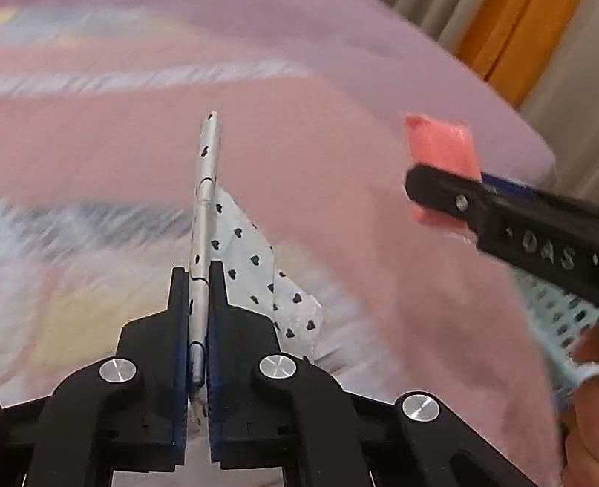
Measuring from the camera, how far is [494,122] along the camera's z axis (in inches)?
44.74

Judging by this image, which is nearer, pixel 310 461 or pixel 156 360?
pixel 310 461

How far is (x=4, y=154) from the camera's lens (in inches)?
7.77

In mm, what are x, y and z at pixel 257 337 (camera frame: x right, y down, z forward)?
(-8, 20, 97)

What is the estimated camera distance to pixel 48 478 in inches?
2.05

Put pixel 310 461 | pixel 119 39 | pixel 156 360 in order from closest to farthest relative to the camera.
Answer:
pixel 310 461 < pixel 156 360 < pixel 119 39

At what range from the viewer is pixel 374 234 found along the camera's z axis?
288mm

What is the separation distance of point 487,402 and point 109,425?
23.9cm

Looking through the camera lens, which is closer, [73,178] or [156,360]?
[156,360]

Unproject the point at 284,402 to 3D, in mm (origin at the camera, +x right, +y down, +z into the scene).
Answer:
(-2, 29, 79)

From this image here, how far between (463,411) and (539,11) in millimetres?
1896

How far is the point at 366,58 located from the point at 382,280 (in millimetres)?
897

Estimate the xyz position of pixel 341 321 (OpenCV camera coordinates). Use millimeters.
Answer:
(23, 41, 237)

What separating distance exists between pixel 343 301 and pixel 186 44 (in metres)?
0.23

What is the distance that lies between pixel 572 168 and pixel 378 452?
1.98 metres

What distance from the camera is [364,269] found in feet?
0.87

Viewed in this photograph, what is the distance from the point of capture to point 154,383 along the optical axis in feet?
0.26

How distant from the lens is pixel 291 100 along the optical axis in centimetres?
34.0

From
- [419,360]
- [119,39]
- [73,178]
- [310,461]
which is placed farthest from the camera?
[119,39]

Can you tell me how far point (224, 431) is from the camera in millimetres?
73

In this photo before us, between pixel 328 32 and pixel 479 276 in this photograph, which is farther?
pixel 328 32

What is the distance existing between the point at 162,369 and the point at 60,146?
0.19m

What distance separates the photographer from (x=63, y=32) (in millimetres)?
281
